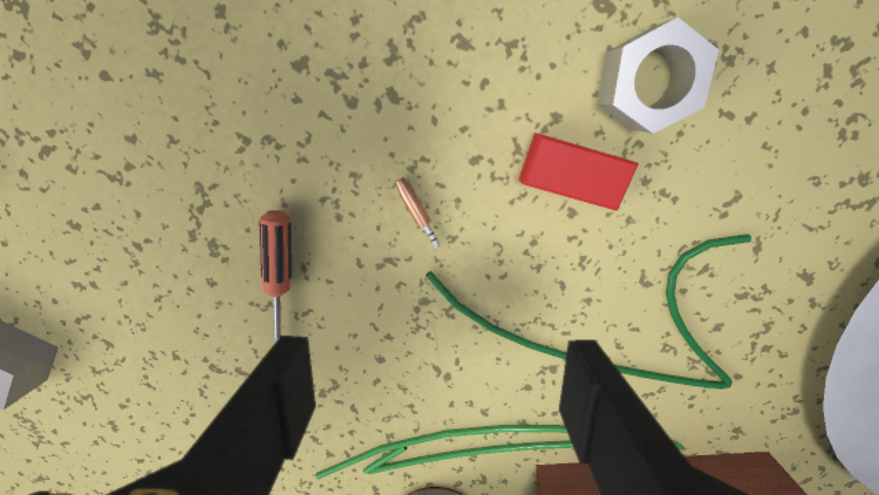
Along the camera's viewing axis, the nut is 17.1 centimetres out.
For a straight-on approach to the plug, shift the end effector 1.2 centimetres left and 1.8 centimetres up.
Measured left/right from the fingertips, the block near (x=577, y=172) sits 6.5 centimetres right.
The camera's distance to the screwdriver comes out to 20.4 centimetres.
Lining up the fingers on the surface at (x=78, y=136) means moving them 18.4 centimetres left and 5.2 centimetres up.
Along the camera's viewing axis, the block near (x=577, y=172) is 18.3 centimetres out.
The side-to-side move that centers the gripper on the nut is 10.6 centimetres right.
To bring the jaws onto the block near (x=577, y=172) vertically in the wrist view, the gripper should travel 3.7 centimetres up.
